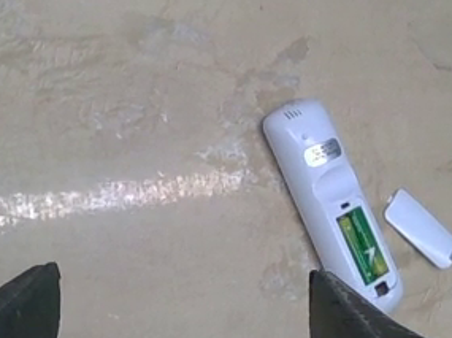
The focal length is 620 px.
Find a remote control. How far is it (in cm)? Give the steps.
Location: (333, 203)
Opposite edges: (304, 222), (363, 196)
Span in the image = sqrt((363 - 304)**2 + (222 - 196)**2) = 64 px
True span ~ 4.1 cm
Depth = focal length * true span / span in the image = 620 * 4.1 / 64 = 39.7 cm
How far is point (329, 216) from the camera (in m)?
0.37
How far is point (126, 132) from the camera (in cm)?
34.8
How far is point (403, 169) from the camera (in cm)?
43.0
